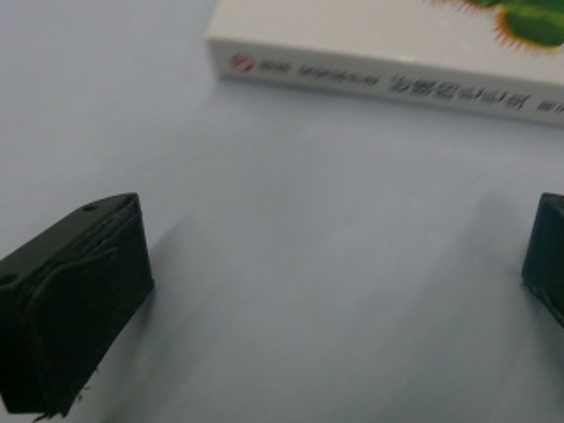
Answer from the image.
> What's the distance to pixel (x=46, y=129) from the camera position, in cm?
12.0
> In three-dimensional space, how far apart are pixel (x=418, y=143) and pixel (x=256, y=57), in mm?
54
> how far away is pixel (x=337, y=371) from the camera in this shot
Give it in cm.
8.9
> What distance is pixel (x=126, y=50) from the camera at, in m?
0.131
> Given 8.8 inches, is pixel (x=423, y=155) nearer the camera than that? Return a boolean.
True
